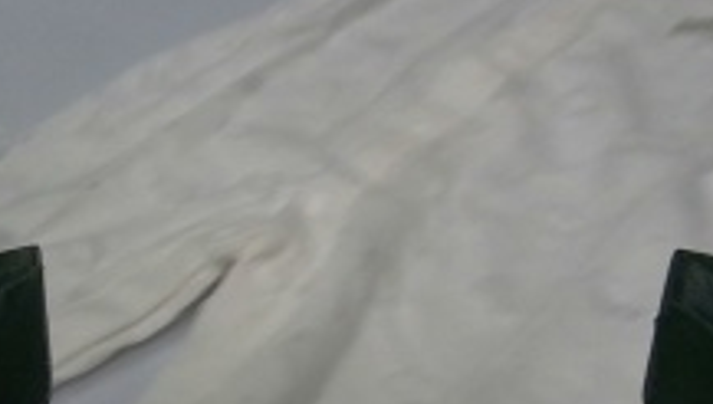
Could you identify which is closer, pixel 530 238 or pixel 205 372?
pixel 205 372

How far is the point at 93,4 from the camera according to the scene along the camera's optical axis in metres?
0.39

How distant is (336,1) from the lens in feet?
1.22

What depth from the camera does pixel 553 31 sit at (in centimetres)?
33.4

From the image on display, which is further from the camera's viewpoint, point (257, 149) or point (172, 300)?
point (257, 149)

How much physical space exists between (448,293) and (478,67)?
0.425ft

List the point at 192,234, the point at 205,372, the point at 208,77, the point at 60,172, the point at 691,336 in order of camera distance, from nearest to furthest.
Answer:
the point at 691,336 → the point at 205,372 → the point at 192,234 → the point at 60,172 → the point at 208,77

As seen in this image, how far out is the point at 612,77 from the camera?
0.30 metres

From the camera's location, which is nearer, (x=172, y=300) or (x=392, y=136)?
(x=172, y=300)

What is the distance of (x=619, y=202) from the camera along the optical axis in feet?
0.83

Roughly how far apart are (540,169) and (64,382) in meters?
0.18

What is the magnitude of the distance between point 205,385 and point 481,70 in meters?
0.19

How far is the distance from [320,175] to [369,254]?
45 mm

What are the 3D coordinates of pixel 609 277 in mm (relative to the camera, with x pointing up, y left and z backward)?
(-24, -77, -228)

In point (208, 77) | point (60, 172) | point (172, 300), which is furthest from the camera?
point (208, 77)

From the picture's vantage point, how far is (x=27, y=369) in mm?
80

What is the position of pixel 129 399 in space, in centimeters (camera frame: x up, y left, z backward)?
(-5.7, 6.5, -19.7)

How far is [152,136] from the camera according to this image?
29.3 centimetres

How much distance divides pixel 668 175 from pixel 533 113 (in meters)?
0.06

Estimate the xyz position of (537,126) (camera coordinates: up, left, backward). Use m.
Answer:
(0.029, -0.068, -0.286)

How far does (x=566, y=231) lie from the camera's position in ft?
0.80

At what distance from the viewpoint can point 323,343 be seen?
0.21m

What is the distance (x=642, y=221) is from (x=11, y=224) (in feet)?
0.73
